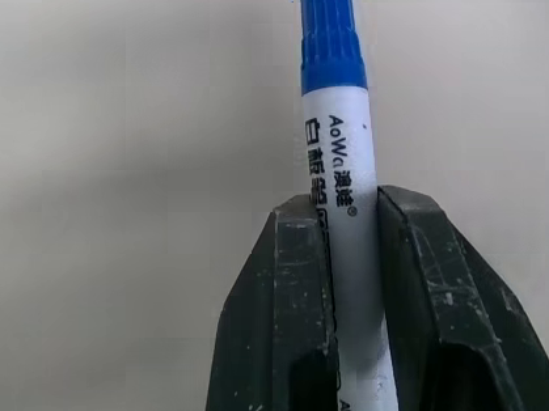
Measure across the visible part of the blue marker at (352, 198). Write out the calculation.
True size: about 1.1 cm
Edge pixels: (314, 202), (376, 196)
Size in pixels = sqrt((376 - 314)^2 + (202 - 196)^2) = 62 px
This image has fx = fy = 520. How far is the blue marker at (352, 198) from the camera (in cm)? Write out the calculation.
Distance from the camera = focal length * true size / size in pixels = 520 * 1.1 / 62 = 9.2 cm
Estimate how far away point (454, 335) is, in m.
0.06
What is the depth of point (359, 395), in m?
0.09
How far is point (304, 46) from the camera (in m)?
0.10
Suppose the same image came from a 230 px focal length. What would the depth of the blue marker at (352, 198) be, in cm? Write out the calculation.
Distance from the camera = focal length * true size / size in pixels = 230 * 1.1 / 62 = 4.1 cm
